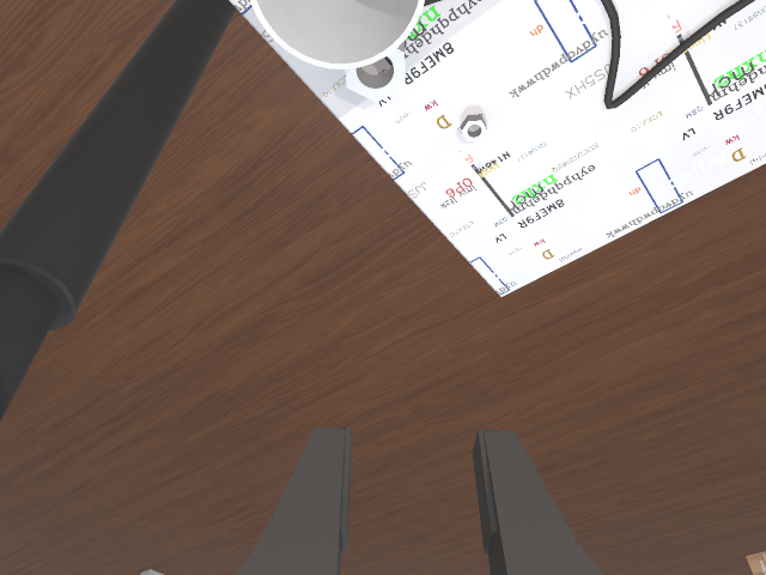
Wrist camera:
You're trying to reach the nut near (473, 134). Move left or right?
Right, as far as I can tell.
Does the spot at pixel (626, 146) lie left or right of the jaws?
Right!
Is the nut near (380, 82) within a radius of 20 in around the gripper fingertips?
yep
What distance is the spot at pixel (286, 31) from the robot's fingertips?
That's about 9.5 in.
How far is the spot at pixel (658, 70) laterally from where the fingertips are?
About 6.9 in to the right, I think.
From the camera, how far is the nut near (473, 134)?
Roughly 17.4 in from the viewpoint.
